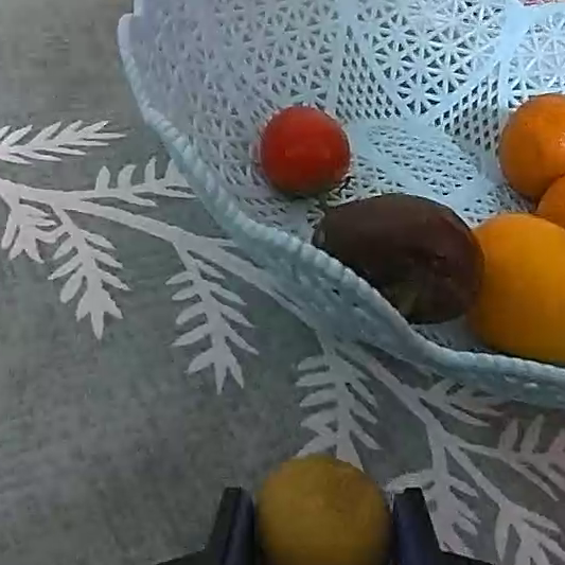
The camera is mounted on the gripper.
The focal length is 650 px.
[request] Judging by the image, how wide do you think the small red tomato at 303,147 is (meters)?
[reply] 0.027 meters.
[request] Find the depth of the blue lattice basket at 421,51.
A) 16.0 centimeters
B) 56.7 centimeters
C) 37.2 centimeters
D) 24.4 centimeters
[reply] D)
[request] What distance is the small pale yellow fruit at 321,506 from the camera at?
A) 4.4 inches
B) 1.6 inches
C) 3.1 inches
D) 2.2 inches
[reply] A)
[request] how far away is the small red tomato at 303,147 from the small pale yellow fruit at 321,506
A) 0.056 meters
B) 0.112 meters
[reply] B)
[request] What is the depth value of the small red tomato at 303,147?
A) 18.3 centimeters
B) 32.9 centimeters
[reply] A)
